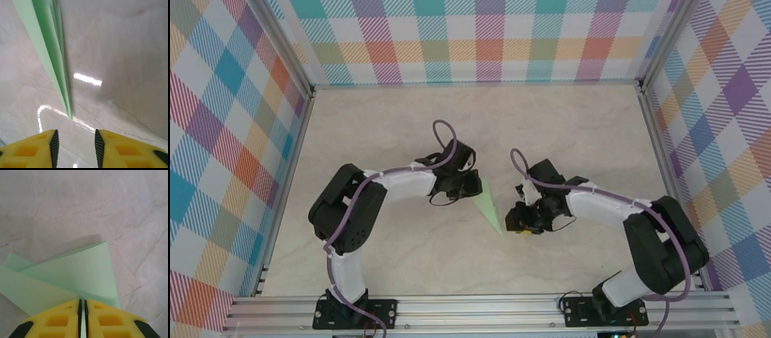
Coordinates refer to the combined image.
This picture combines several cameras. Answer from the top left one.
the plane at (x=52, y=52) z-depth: 111mm
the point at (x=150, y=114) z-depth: 93mm
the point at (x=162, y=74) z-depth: 80mm
